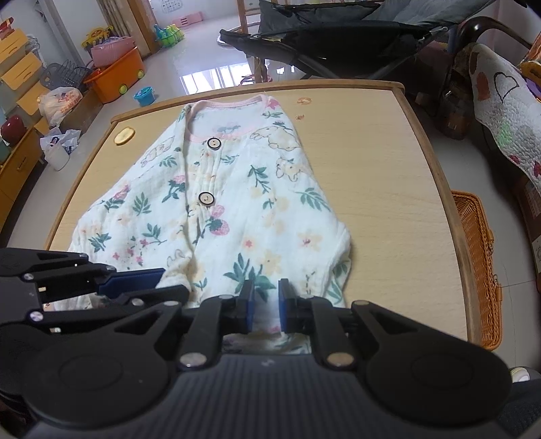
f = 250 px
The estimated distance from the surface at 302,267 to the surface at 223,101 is 29.0 cm.
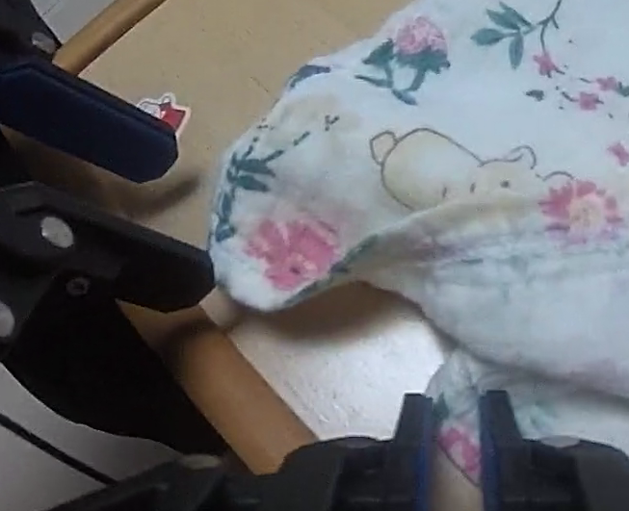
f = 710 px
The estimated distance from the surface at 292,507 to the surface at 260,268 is 9.8 cm.
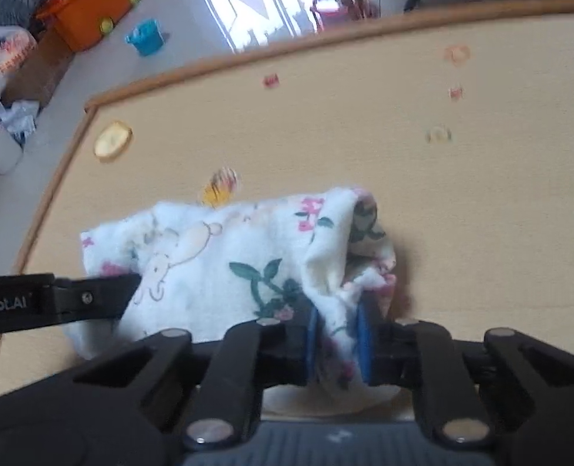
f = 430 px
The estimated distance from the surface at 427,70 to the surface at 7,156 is 175.2 cm.
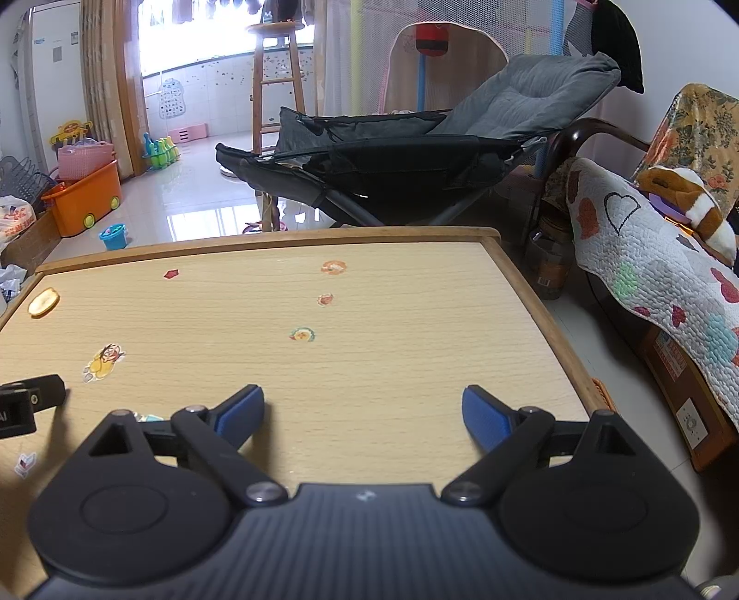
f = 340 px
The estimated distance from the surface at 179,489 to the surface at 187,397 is 12.9 cm.
